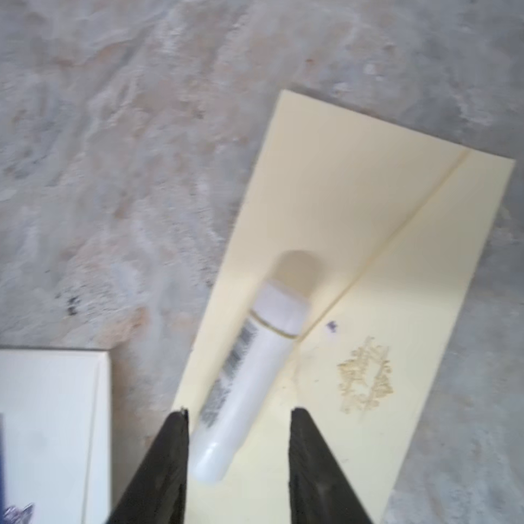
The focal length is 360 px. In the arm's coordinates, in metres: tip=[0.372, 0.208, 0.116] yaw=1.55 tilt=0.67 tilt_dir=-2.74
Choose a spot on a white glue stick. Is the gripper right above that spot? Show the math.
White glue stick: at (253, 363)
Spot straight below the gripper: (278, 366)
Gap right in the picture ~ -0.010 m
Gap up in the picture ~ 0.002 m
Picture right, in the arm's axes = (cos(yaw), sin(yaw)) = (cos(1.55), sin(1.55)) = (0.021, 1.000)
Picture up, in the arm's axes = (-sin(yaw), cos(yaw)) = (-1.000, 0.021)
Move = gap right * picture right + gap up * picture up = -0.010 * (0.021, 1.000) + 0.002 * (-1.000, 0.021) = (-0.002, -0.010) m
Target = tip + move = (0.372, 0.208) + (-0.002, -0.010) = (0.370, 0.198) m
Length of the move = sqrt((-0.002)**2 + (-0.010)**2) = 0.010 m
Lined up (within 0.02 m)? 0.010 < 0.02, so yes
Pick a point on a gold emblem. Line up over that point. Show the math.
Gold emblem: at (365, 375)
Spot straight below the gripper: (278, 366)
Gap right in the picture ~ 0.038 m
Gap up in the picture ~ -0.005 m
Picture right, in the arm's axes = (cos(yaw), sin(yaw)) = (cos(1.55), sin(1.55)) = (0.021, 1.000)
Picture up, in the arm's axes = (-sin(yaw), cos(yaw)) = (-1.000, 0.021)
Move = gap right * picture right + gap up * picture up = 0.038 * (0.021, 1.000) + (-0.005) * (-1.000, 0.021) = (0.006, 0.038) m
Target = tip + move = (0.372, 0.208) + (0.006, 0.038) = (0.378, 0.246) m
Length of the move = sqrt(0.006**2 + 0.038**2) = 0.038 m
Lined up before the move (within 0.02 m)? 0.038 >= 0.02, so no
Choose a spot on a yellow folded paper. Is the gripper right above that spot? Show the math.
Yellow folded paper: at (377, 211)
Spot straight below the gripper: (278, 366)
Gap right in the picture ~ 0.048 m
Gap up in the picture ~ 0.067 m
Picture right, in the arm's axes = (cos(yaw), sin(yaw)) = (cos(1.55), sin(1.55)) = (0.021, 1.000)
Picture up, in the arm's axes = (-sin(yaw), cos(yaw)) = (-1.000, 0.021)
Move = gap right * picture right + gap up * picture up = 0.048 * (0.021, 1.000) + 0.067 * (-1.000, 0.021) = (-0.066, 0.049) m
Target = tip + move = (0.372, 0.208) + (-0.066, 0.049) = (0.306, 0.257) m
Length of the move = sqrt((-0.066)**2 + 0.049**2) = 0.082 m
Lined up (within 0.02 m)? 0.082 >= 0.02, so no
